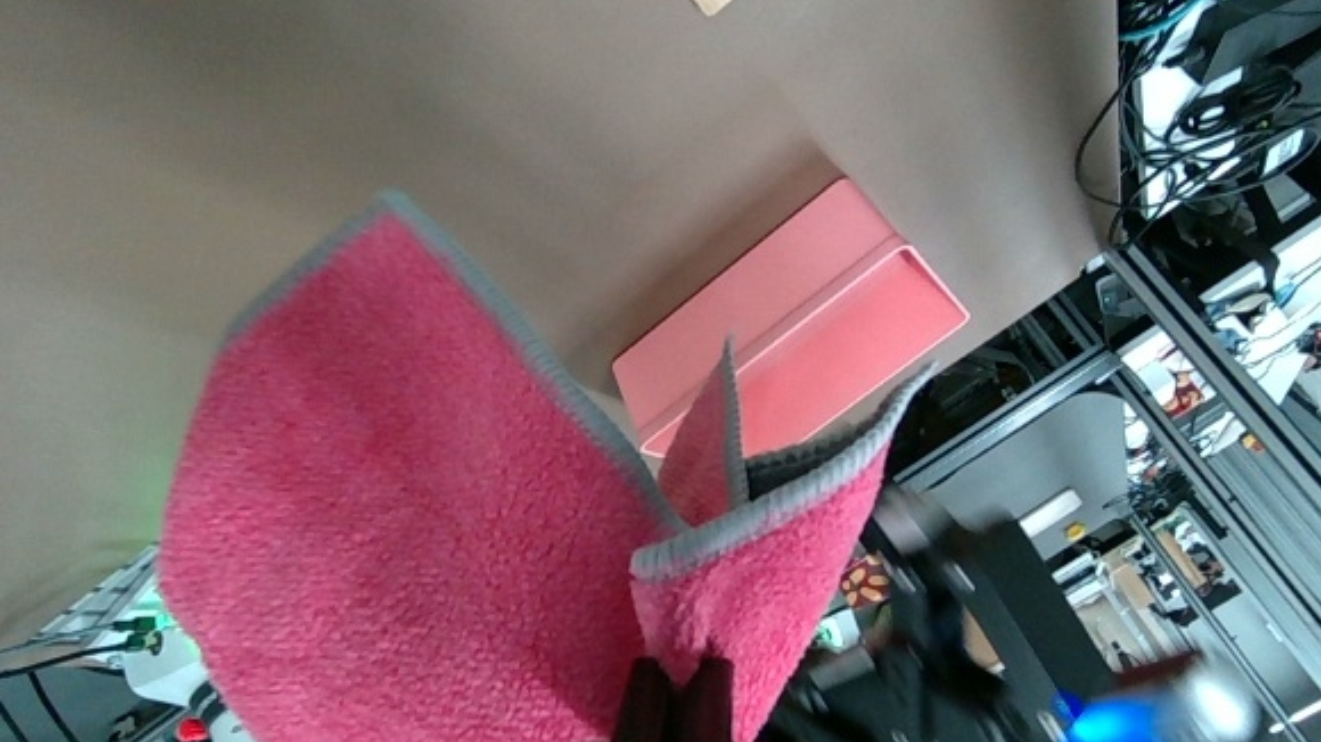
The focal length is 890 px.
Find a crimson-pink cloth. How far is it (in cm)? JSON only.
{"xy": [427, 558], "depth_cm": 17.2}
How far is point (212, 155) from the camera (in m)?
0.477
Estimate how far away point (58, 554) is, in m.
0.666
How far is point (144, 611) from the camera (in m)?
0.720
